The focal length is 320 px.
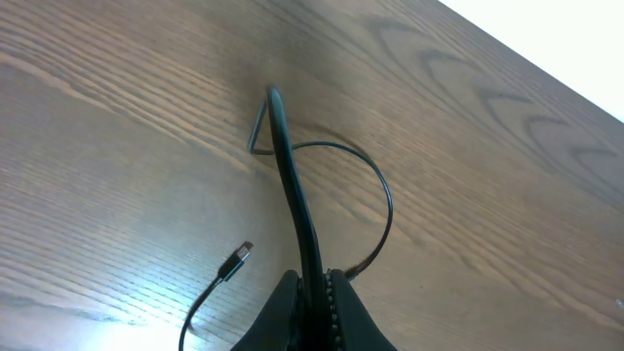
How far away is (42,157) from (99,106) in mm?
71

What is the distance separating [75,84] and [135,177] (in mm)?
112

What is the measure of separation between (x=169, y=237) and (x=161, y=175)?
0.217ft

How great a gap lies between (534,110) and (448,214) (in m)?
0.24

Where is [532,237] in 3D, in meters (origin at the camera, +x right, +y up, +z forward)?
(0.328, -0.092, 0.471)

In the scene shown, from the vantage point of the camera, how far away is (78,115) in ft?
1.04

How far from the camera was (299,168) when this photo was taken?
1.242 ft

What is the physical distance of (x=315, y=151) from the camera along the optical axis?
15.22 inches

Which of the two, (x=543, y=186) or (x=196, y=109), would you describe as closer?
(x=196, y=109)

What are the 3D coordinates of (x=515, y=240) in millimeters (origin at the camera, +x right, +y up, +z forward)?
(295, -95, 461)

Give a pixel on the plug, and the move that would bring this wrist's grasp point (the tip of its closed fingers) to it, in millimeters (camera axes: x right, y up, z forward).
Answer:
(239, 257), offset (-81, -56, 252)

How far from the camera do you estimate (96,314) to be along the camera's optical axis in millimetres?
303

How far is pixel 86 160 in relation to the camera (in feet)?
1.03

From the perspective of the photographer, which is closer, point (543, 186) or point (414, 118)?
point (414, 118)

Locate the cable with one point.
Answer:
(339, 145)

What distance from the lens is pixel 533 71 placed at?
1.675 feet

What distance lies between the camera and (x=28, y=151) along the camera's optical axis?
30.2 cm

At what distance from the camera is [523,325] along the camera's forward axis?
0.45 meters

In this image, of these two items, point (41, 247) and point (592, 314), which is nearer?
point (41, 247)
